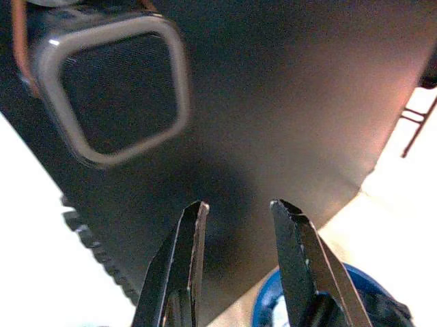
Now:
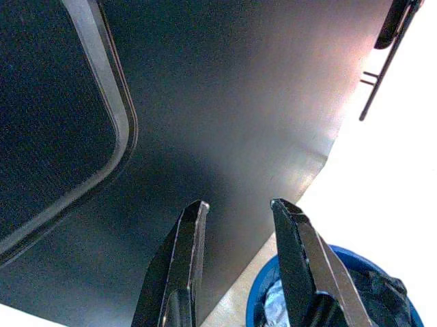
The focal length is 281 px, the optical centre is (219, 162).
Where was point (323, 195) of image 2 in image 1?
[352, 224]
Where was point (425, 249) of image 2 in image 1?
out of view
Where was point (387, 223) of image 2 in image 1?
[417, 261]
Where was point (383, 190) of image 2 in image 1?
[417, 227]
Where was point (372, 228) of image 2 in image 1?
[399, 263]
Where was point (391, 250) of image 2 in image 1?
[418, 289]
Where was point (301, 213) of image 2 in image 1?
on the gripper
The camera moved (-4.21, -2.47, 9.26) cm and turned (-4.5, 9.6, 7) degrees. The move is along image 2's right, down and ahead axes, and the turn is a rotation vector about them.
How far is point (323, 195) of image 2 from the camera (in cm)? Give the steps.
Same point in image 1: (352, 224)
Lens distortion: small
Without the rotation = (352, 224) rotated by (4.5, -9.6, -7) degrees = (302, 185)
Shift in x = 302 - 323 = -21 px
Pixels from centre = 302 - 219 = 83 px
Depth = (focal length · move right - pixels from centre · move ahead) / shift = (281 · (-4.21) - 83 · 9.26) / (-21) = (-1183.01 - 768.58) / (-21) = -1951.59 / (-21) = 92.9 cm
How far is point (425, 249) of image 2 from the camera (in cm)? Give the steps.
Same point in image 1: out of view, so can't triangulate
Estimated depth ≈ 81.3 cm
